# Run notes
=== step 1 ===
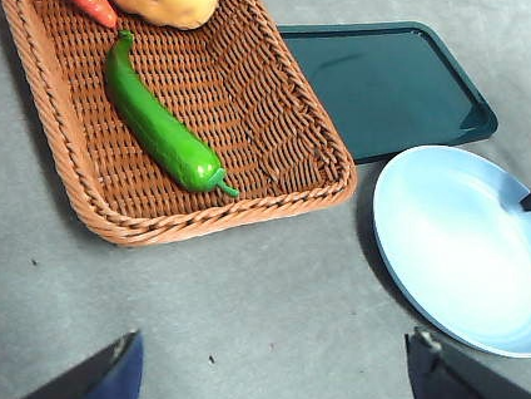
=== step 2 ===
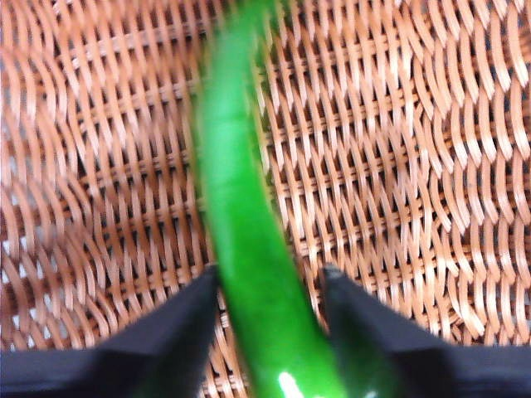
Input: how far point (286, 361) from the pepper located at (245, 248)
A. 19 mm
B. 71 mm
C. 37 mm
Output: C. 37 mm
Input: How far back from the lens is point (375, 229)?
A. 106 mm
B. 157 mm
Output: B. 157 mm
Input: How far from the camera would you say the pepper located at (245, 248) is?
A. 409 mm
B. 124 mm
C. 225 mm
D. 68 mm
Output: B. 124 mm
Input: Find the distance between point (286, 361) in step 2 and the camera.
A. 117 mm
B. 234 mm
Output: A. 117 mm
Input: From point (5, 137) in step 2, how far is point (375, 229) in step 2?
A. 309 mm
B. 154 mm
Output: B. 154 mm
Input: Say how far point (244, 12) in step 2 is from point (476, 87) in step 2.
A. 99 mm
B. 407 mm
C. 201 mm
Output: A. 99 mm
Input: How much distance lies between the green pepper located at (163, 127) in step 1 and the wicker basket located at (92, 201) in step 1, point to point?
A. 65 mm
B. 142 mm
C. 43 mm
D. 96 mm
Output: D. 96 mm
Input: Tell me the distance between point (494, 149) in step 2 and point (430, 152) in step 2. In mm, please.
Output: 26 mm.
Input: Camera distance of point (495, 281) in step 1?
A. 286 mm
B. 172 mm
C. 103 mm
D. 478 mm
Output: D. 478 mm
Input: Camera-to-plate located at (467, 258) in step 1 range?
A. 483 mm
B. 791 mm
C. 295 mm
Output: A. 483 mm
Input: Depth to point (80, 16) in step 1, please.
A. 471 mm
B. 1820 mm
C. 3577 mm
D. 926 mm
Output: A. 471 mm
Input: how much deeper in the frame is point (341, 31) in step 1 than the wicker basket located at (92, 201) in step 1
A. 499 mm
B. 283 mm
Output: B. 283 mm
